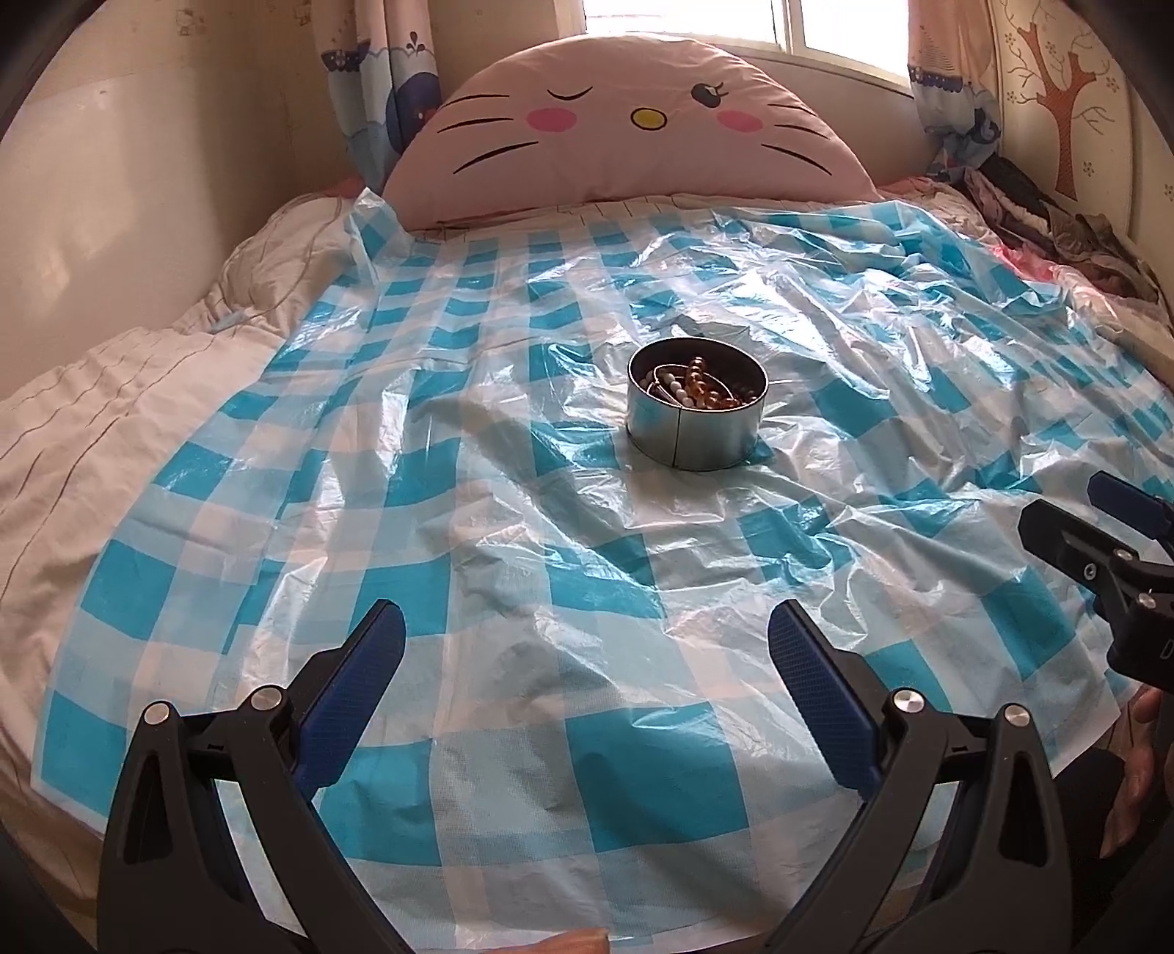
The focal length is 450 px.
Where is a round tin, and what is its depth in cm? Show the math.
Pixel: (694, 434)
Edge pixels: (627, 402), (763, 406)
Span in the image = sqrt((763 - 627)^2 + (406 - 402)^2) = 136 px
Actual span ≈ 9.0 cm
Depth = focal length * actual span / span in the image = 450 * 9.0 / 136 = 29.8 cm
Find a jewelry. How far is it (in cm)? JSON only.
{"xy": [698, 382], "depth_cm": 29.1}
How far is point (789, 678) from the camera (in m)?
0.096
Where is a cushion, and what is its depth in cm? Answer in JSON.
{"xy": [624, 125], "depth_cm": 71.0}
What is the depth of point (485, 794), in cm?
13.3
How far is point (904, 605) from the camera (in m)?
0.178
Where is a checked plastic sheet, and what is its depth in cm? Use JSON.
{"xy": [514, 514], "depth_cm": 26.2}
